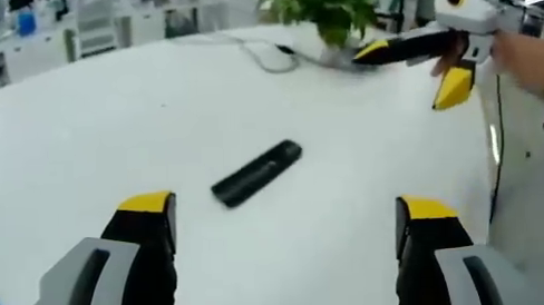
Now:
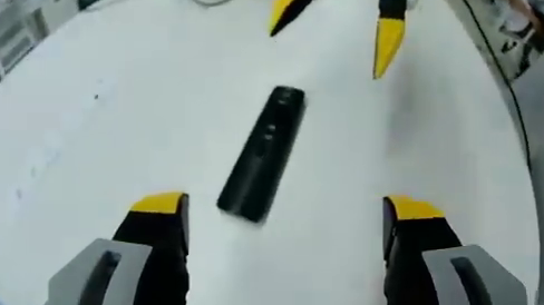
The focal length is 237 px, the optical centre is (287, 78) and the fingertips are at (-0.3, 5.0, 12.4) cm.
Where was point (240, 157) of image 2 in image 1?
[240, 170]
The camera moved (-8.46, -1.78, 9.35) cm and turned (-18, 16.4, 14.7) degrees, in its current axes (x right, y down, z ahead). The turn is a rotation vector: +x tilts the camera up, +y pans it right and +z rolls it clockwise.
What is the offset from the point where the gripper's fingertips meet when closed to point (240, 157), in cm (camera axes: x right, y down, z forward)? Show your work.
Same point in image 1: (240, 170)
Lens distortion: small
With the camera's turn undone = (240, 170) rotated by (18, -16.4, -14.7) degrees = (187, 113)
Parallax in x = 187 − 240 = -53 px
Pixels from centre = 187 − 287 = -100 px
Depth = (focal length × move right − pixels from centre × move ahead) / parallax = (237 × (-8.46) − (-100) × 9.35) / (-53) = (-2005.02 − (-935)) / (-53) = -1070.02 / (-53) = 20.2 cm
Right of the camera ≈ -4.3 cm
Down from the camera ≈ 7.1 cm
From the fingertips = (right, down, depth) − fingertips = (-4.3, 7.1, 20.2) − (-0.3, 5.0, 12.4) = (-4.0, 2.1, 7.8) cm
Would the fingertips close on that exact spot? no
